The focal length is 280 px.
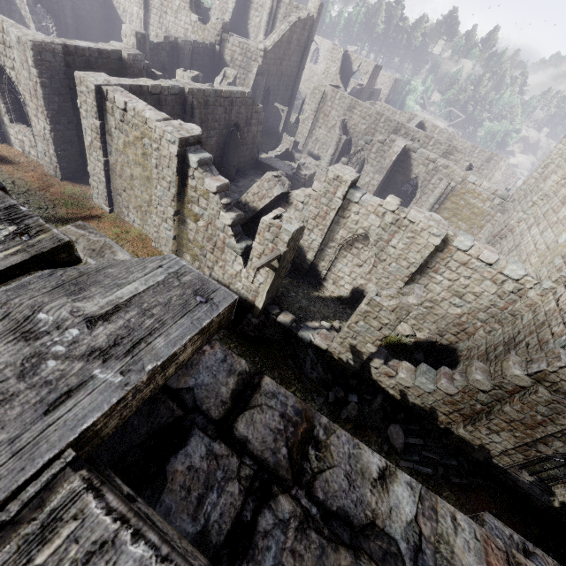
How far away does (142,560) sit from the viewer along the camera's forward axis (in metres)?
0.56

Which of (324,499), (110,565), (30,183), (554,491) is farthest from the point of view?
(30,183)

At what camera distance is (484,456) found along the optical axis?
10.1m

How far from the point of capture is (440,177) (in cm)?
2319

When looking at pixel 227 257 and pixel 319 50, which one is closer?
pixel 227 257

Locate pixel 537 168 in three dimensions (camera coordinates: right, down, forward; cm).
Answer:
(1842, -830, 2050)

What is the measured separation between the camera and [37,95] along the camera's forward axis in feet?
43.5

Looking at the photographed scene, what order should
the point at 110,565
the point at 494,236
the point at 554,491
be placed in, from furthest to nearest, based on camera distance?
the point at 494,236, the point at 554,491, the point at 110,565

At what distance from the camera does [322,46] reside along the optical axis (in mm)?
54406

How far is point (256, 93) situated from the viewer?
28156 millimetres

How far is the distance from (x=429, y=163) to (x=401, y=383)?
65.7 feet

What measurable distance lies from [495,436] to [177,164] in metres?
14.9

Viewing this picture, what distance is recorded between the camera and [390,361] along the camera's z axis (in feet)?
37.1

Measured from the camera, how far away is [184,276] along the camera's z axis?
3.61 feet

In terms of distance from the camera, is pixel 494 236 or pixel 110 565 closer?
pixel 110 565

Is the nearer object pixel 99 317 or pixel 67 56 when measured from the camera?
pixel 99 317

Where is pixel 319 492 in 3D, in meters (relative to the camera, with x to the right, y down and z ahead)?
(0.16, 0.90, 1.21)

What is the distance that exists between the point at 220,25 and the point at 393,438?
1387 inches

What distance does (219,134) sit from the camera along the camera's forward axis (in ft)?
63.0

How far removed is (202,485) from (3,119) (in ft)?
77.5

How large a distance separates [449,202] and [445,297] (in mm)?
14280

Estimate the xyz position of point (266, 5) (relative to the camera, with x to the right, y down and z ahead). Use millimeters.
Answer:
(-1844, -31243, 31891)

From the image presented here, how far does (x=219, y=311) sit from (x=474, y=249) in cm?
1379
